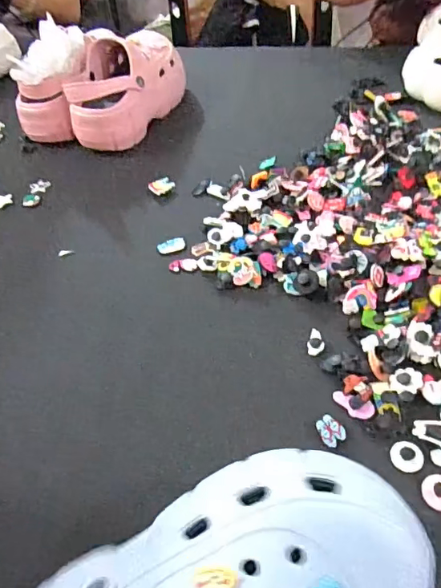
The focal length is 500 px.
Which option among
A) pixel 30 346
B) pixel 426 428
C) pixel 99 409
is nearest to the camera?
pixel 426 428

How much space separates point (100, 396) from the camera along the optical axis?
465mm

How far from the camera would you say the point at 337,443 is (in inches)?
15.72

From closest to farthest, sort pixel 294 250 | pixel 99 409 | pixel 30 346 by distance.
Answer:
pixel 99 409 → pixel 30 346 → pixel 294 250

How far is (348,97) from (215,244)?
1.262 feet

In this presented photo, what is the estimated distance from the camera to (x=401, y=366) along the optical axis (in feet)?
1.441

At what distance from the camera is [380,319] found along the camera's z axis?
0.483 metres

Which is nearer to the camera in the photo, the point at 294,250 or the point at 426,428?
the point at 426,428

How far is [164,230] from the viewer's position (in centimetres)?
60.8

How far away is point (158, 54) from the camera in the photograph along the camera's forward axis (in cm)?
78.1

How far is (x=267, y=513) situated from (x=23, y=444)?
0.276 metres

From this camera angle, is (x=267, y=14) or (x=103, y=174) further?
(x=267, y=14)

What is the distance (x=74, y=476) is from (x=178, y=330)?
6.67 inches

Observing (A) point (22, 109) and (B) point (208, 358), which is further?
(A) point (22, 109)

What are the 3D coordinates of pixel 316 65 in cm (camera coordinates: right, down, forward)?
(16.3, -38.7, 87.2)

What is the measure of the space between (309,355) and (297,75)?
598 millimetres

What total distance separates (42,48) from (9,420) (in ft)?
1.724

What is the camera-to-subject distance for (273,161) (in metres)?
0.677

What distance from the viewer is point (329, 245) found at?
54.5 cm

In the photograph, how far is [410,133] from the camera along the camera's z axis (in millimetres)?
667

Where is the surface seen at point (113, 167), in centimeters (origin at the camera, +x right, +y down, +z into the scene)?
(-15.0, -17.7, 71.2)

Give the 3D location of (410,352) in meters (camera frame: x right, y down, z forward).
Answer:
(0.171, 0.053, 0.448)

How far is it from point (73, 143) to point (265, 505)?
0.648 meters
